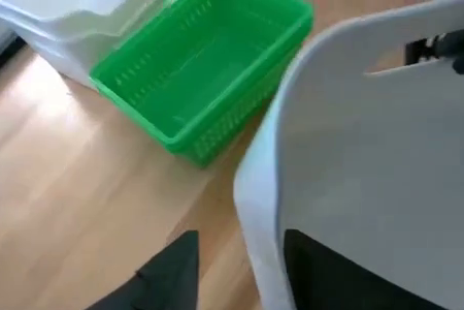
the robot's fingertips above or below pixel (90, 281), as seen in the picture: Above.
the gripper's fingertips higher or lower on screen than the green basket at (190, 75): Lower.
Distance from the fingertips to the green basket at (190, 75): 27 cm.
